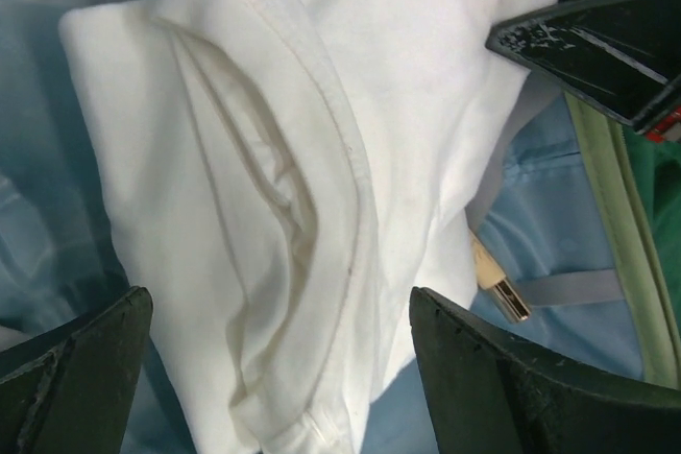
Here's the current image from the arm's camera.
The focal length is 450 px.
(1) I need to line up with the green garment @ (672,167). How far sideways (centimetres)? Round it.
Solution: That's 29 cm to the right.
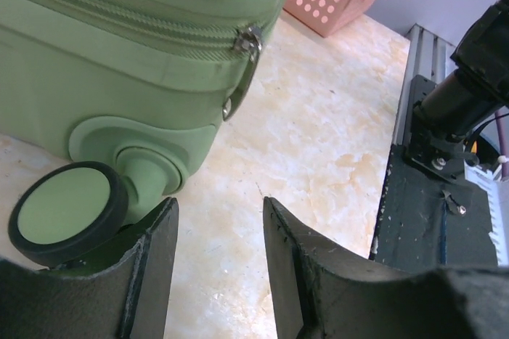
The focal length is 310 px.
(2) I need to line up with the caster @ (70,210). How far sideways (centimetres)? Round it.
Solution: That's 7 cm to the left.
